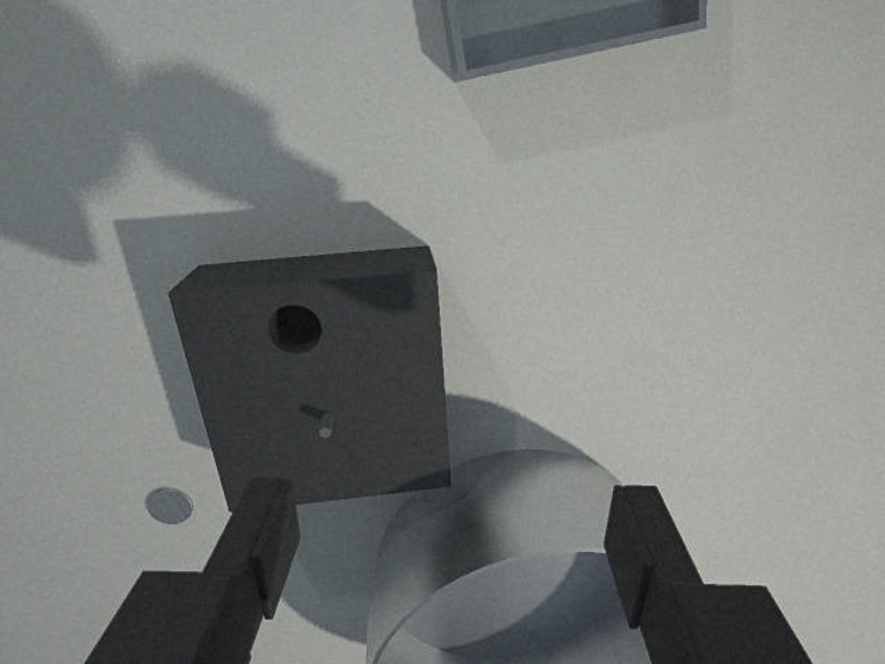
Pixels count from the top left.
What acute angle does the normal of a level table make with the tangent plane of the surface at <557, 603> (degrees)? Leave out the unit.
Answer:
90
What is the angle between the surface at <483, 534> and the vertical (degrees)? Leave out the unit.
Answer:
1
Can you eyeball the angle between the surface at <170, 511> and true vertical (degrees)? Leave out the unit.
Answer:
90
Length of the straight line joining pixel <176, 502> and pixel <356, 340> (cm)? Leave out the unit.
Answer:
15.0
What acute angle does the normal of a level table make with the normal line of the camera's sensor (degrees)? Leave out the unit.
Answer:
24
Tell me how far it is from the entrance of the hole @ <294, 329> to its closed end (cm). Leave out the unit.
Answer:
2.5
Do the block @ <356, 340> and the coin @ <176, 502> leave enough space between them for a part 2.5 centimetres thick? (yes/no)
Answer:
Yes.
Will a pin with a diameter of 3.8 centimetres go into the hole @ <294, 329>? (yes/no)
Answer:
No.
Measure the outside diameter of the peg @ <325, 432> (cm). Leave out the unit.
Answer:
0.5
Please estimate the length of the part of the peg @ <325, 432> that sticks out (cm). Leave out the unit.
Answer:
1.1
